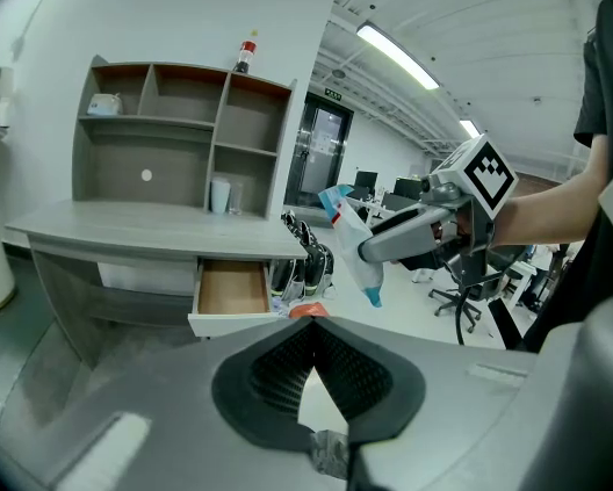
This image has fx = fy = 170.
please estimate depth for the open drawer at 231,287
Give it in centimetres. 50.2
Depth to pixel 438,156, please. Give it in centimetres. 427.9
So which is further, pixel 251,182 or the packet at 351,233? pixel 251,182
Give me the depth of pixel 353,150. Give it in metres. 3.651
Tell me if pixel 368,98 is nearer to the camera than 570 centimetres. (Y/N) Y.
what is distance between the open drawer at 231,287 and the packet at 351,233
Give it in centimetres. 44.5
